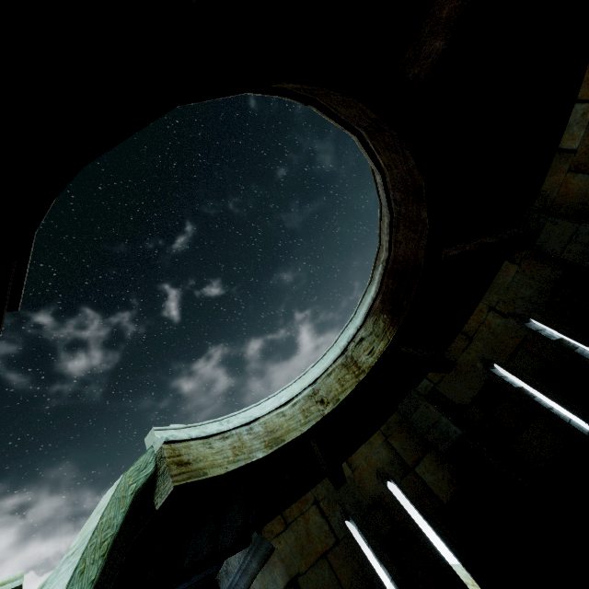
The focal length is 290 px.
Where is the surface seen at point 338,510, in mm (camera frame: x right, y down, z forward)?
(732, 3613, 4930)

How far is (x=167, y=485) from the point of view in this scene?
248 centimetres

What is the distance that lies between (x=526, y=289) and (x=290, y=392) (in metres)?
4.01

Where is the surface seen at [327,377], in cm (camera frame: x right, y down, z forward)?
(40, 102, 362)

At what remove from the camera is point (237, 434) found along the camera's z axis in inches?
125

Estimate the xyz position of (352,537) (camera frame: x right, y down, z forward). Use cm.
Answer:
(91, 385, 466)

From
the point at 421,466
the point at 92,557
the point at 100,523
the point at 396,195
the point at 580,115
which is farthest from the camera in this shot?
the point at 421,466

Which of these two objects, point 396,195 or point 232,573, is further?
point 232,573

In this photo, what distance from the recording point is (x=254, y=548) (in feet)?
15.8

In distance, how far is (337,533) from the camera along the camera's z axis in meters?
4.74

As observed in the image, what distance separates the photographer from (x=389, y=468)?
204 inches

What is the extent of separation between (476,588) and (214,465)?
4102cm

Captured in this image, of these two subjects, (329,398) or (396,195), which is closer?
(396,195)

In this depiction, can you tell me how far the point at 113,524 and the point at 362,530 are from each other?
13.6ft

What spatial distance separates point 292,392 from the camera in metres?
3.60

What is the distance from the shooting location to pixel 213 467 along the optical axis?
9.11 feet

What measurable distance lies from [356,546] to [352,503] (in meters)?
0.56

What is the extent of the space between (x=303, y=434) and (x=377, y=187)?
8.92ft

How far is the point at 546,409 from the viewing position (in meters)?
4.39

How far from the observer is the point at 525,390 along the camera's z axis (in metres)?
4.86

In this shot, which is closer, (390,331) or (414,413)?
(390,331)

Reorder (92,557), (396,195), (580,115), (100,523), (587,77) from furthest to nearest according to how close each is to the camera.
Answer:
(580,115), (587,77), (396,195), (100,523), (92,557)

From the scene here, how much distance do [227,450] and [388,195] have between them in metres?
2.94
